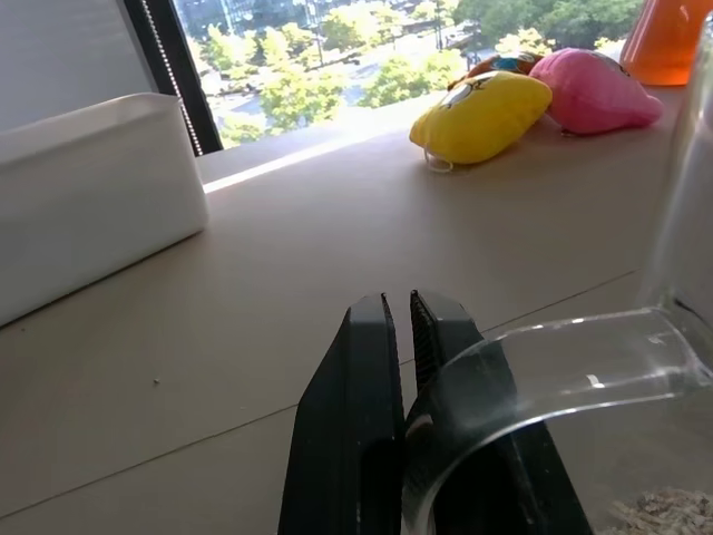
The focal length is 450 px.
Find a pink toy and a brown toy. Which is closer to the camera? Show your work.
Pink toy: pixel (597, 99), depth ≈ 31.5 cm
Brown toy: pixel (520, 64), depth ≈ 36.8 cm
Depths: 31.5 < 36.8
Closer to the camera: pink toy
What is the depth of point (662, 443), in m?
0.11
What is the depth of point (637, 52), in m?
0.39
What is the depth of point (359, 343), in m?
0.07
